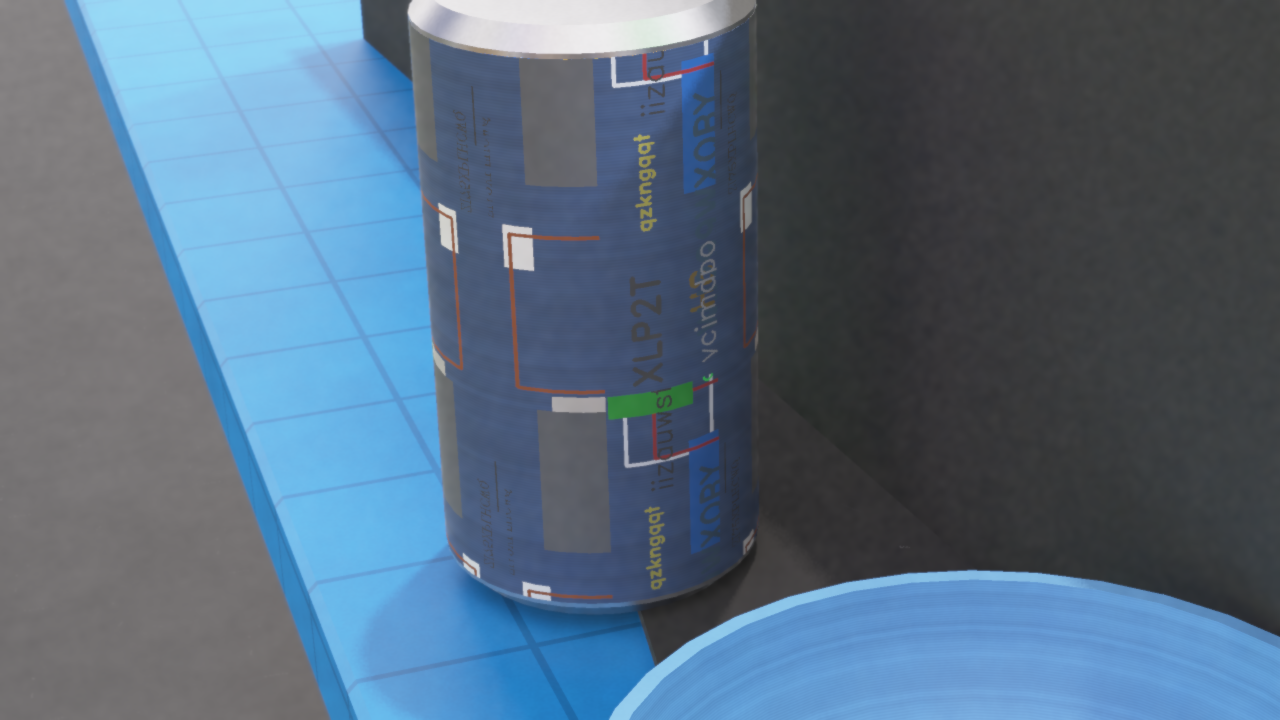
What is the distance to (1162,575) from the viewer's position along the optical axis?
0.390 metres

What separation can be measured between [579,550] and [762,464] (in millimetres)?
79

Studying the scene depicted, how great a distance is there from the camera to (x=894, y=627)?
37.5 centimetres

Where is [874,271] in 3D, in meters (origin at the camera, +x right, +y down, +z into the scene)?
(0.050, -0.019, 0.471)

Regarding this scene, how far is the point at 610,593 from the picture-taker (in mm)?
435

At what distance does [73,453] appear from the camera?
2.493 meters

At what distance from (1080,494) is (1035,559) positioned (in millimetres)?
25

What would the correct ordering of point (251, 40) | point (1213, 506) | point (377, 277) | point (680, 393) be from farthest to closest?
point (251, 40)
point (377, 277)
point (680, 393)
point (1213, 506)

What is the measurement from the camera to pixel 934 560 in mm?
458

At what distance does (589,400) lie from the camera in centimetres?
41.7

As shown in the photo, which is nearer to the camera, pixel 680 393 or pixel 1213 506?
pixel 1213 506

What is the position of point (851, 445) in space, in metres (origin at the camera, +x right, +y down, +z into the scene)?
(0.048, 0.019, 0.498)

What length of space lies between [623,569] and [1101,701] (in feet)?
0.339

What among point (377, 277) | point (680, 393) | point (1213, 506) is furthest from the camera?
point (377, 277)

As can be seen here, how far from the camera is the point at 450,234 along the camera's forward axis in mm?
416

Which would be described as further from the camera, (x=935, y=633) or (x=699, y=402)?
(x=699, y=402)

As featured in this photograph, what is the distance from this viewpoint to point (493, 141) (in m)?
0.400

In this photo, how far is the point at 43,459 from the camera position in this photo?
248.2cm

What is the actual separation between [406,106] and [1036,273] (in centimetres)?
37.7

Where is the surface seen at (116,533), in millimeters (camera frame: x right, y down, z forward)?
(-553, 183, 2322)

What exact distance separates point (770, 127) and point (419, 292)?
0.446 ft

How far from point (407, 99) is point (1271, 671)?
1.510 ft

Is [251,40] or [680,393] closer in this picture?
[680,393]
